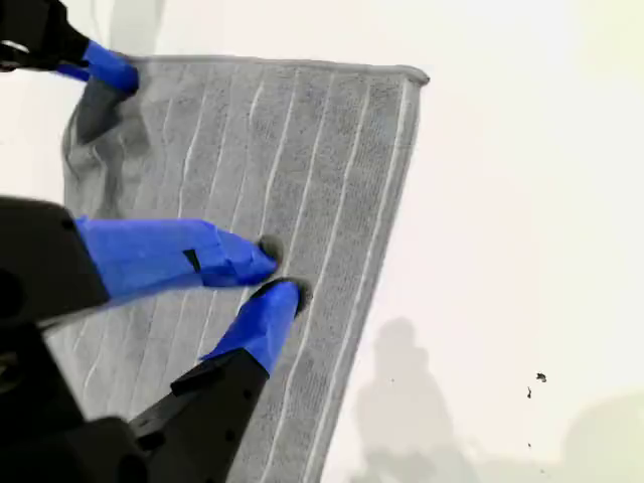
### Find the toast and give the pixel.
No toast in view, so I can't say.

### Where in the image do you see a striped cloth, and how far from the camera (in centimeters)?
322,151, 22.2 cm

